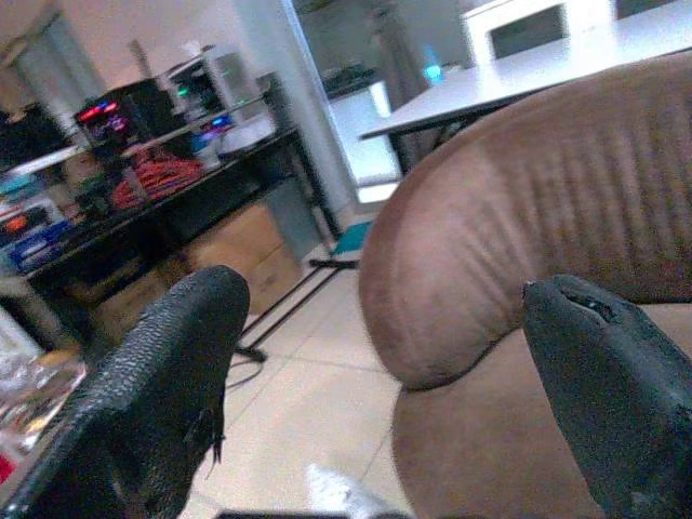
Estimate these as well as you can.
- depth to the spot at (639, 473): 63 mm
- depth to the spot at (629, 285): 752 mm
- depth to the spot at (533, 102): 812 mm
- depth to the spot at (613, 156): 720 mm
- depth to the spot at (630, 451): 64 mm
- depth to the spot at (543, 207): 767 mm
